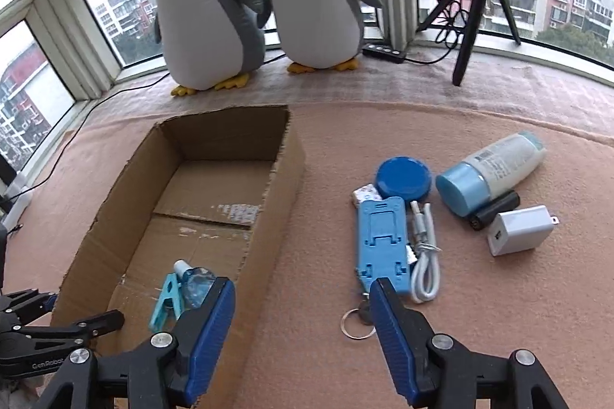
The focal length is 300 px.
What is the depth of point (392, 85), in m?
0.346
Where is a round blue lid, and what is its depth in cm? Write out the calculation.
Location: (401, 176)
Endpoints: (376, 173), (431, 184)
Span in pixels = √((431 − 376)² + (184 − 173)²) = 56 px
Real span ≈ 4.8 cm
Depth = focal length × real span / span in pixels = 300 × 4.8 / 56 = 25.7 cm
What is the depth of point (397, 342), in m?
0.076
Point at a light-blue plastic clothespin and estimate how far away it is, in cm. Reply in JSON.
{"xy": [168, 298], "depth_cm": 21.3}
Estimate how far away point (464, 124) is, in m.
0.280
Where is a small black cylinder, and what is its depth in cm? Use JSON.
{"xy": [505, 202], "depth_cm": 20.3}
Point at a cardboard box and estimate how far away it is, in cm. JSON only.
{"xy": [205, 193], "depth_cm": 29.0}
